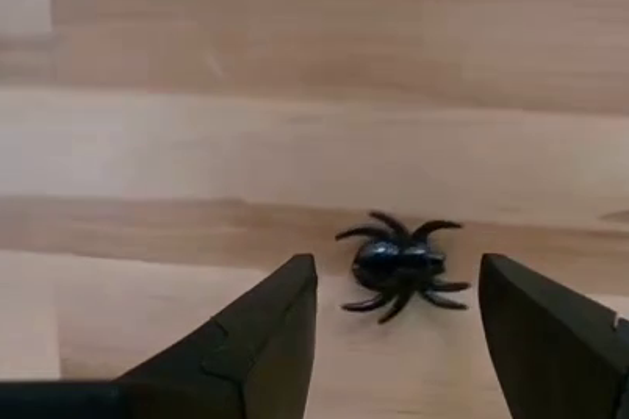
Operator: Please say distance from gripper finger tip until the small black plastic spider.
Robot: 1.8 centimeters
